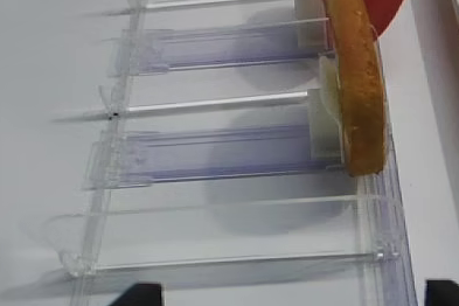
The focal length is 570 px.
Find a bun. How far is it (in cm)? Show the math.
Position in the image: (362, 88)
Opposite edges: (339, 84), (380, 79)
Span in pixels = sqrt((380 - 339)**2 + (84 - 79)**2) = 41 px
Physical span ~ 2.0 cm
Distance from the camera = focal length * physical span / span in pixels = 570 * 2.0 / 41 = 27.8 cm
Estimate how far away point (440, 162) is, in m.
0.365
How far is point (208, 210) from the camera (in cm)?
35.7
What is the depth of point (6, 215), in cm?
36.7
